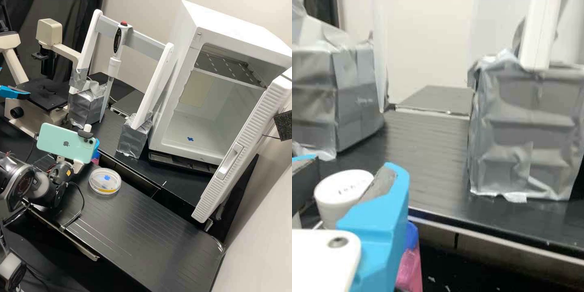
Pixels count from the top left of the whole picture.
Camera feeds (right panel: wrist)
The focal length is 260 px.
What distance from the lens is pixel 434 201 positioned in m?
0.231

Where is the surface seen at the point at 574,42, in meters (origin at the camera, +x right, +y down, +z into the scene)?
(0.129, -0.099, 0.262)

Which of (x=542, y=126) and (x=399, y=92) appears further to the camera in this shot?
(x=399, y=92)

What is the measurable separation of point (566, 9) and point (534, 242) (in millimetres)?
224

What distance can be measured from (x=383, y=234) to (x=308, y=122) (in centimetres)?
26.3

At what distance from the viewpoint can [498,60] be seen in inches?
7.88

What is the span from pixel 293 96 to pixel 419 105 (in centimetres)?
26.3

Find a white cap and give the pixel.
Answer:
(339,194)

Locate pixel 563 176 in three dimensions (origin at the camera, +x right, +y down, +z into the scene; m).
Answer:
(0.106, 0.026, 0.232)

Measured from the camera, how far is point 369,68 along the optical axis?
1.054 feet

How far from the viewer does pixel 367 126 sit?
0.338 meters

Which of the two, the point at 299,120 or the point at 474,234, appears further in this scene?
the point at 299,120

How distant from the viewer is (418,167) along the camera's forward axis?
11.30 inches

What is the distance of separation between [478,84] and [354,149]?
0.583ft

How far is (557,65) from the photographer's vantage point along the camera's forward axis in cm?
21.9

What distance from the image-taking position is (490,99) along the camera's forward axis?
0.695ft

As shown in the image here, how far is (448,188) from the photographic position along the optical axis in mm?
251

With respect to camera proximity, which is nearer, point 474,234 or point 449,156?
point 474,234
